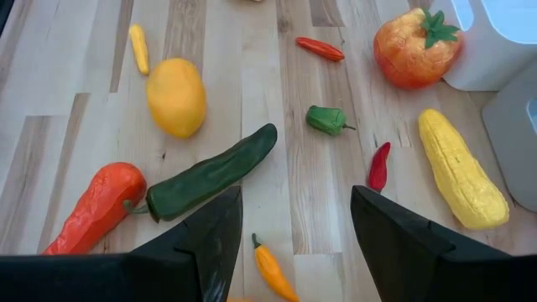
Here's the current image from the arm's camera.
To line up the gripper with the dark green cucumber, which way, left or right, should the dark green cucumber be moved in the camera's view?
right
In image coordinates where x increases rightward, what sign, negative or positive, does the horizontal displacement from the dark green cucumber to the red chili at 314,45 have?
positive
